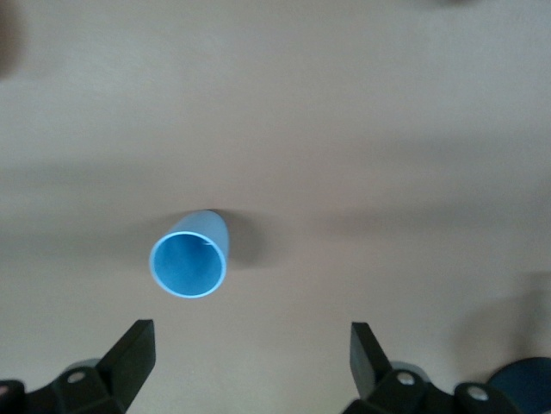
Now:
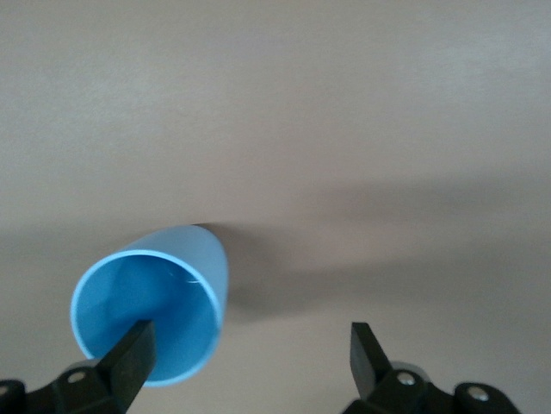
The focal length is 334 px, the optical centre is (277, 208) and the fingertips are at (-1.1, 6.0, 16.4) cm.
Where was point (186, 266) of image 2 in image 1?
[208, 240]
